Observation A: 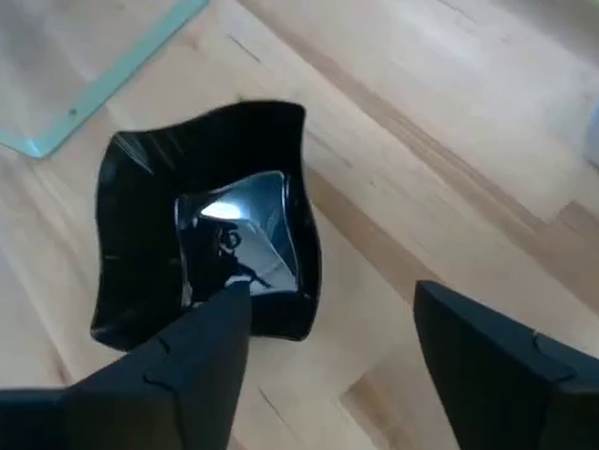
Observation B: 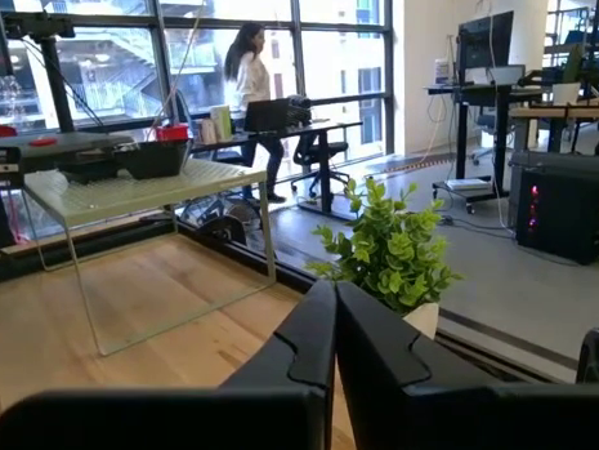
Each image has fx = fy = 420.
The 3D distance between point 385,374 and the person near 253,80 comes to 3506 mm.
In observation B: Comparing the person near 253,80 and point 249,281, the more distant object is the person near 253,80.
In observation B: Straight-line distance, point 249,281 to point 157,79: 3311 mm.
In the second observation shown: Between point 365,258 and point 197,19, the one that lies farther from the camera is point 197,19.
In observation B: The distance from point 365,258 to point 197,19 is 3644 mm.
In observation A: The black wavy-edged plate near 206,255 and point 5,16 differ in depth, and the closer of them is the black wavy-edged plate near 206,255.
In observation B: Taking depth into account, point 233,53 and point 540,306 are 2808 mm apart.
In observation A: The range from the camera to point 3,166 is 232 mm.
